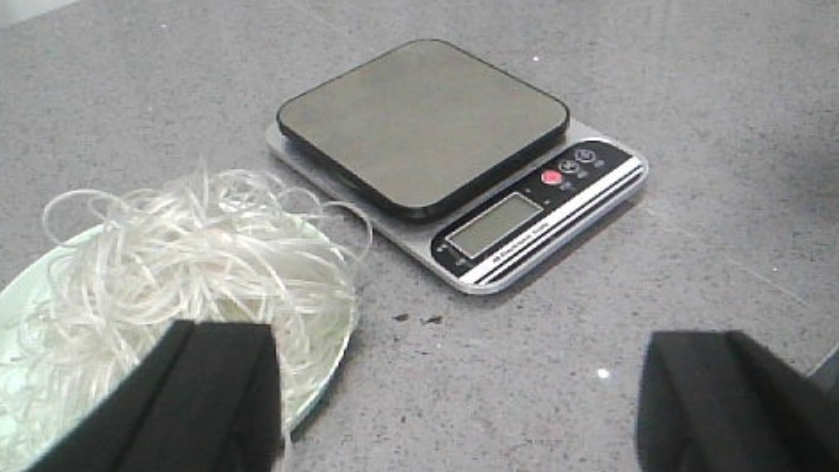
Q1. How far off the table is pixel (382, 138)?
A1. 1.4 inches

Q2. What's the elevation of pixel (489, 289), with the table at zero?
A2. 0.7 inches

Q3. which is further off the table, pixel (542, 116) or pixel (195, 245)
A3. Pixel (195, 245)

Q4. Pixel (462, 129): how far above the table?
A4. 1.4 inches

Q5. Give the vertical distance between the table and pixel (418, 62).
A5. 1.5 inches

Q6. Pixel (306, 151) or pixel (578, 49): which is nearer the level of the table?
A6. Pixel (578, 49)

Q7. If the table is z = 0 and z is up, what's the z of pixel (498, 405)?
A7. 0.0 inches

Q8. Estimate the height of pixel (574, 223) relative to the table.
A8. 0.8 inches

